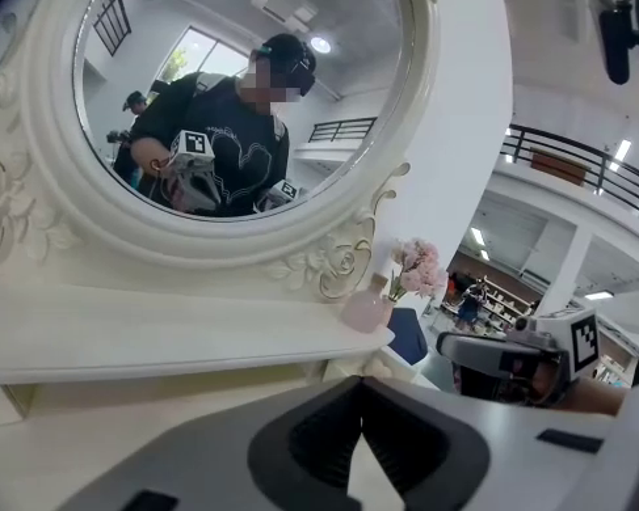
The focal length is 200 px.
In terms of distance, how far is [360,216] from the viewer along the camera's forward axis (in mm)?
345

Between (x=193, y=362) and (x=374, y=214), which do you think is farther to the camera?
(x=374, y=214)

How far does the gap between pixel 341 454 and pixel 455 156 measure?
683mm

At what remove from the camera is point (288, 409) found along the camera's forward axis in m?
0.07

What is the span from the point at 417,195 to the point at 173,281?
0.49m

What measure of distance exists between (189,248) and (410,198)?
421 millimetres

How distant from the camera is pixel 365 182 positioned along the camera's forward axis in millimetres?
320

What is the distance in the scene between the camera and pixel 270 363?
0.673 feet

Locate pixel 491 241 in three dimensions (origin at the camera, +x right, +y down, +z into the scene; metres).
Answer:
(3.486, -0.397, 3.179)

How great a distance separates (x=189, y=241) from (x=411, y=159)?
1.347 feet

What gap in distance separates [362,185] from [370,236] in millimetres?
110

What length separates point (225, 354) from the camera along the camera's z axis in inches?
7.17

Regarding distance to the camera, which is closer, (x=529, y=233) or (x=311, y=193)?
(x=311, y=193)

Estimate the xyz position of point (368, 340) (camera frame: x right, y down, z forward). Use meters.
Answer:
(0.084, 0.151, 0.325)

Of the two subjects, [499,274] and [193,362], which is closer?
[193,362]

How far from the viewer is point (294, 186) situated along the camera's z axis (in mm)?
306

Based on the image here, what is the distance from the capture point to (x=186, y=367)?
15.2cm

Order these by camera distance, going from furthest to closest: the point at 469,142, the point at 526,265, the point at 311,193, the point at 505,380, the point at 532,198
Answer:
the point at 526,265 → the point at 532,198 → the point at 469,142 → the point at 311,193 → the point at 505,380

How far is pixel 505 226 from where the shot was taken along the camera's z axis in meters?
2.74

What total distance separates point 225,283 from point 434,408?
10.95 inches

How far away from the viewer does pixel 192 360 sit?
157mm

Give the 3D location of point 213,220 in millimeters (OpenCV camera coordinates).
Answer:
(-133, -45, 242)

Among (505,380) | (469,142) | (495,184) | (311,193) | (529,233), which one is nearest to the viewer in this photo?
(505,380)
